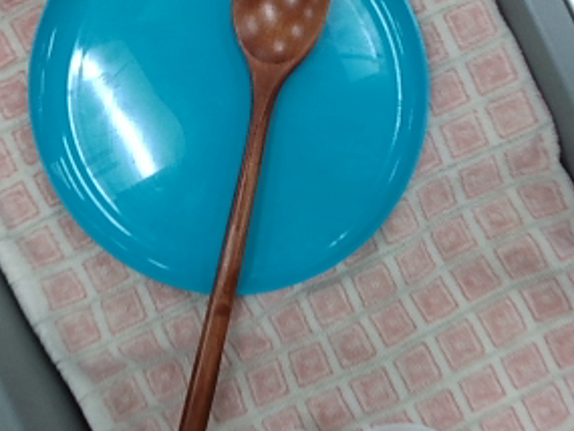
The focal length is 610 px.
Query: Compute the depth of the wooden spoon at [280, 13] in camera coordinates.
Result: Close to 25.5 centimeters.
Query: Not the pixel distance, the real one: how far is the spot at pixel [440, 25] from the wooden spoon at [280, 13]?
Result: Just about 7.3 centimeters.
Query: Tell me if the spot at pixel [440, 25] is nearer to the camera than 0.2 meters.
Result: no
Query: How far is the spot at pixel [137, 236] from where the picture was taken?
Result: Its depth is about 28.4 centimeters.
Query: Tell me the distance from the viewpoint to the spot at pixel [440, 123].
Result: 28.1 centimeters, roughly.
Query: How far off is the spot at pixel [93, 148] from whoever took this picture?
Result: 28.1 centimeters.
